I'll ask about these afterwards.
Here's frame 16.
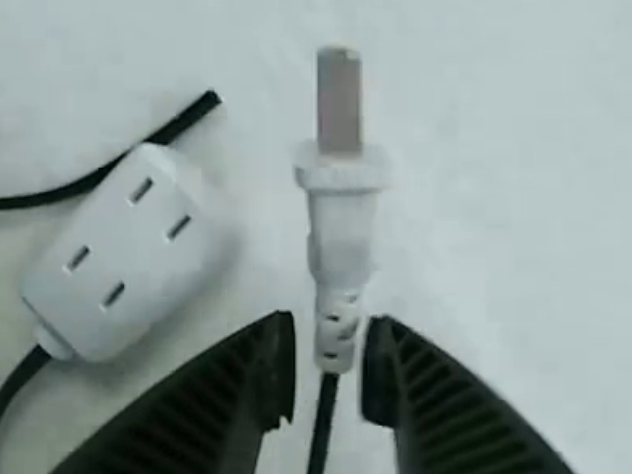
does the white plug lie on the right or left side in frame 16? Left
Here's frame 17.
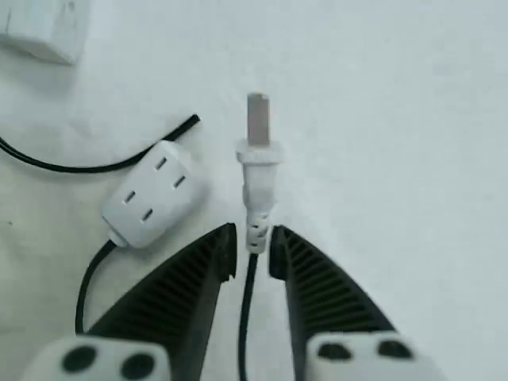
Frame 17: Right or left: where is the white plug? Left
